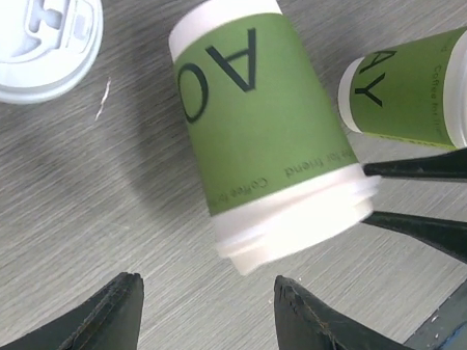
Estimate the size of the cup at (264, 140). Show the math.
Real size ≈ 12.2 cm
Edge pixels: (205, 2), (310, 246)
Size in pixels = √((310 − 205)² + (246 − 2)²) = 266 px
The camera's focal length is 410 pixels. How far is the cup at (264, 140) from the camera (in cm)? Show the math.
Distance from the camera = focal length × real size / size in pixels = 410 × 12.2 / 266 = 18.8 cm
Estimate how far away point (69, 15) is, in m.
0.200
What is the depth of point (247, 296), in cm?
32.6
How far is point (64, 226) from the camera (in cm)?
24.2
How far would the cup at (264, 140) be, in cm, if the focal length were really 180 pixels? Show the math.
Distance from the camera = focal length × real size / size in pixels = 180 × 12.2 / 266 = 8.3 cm
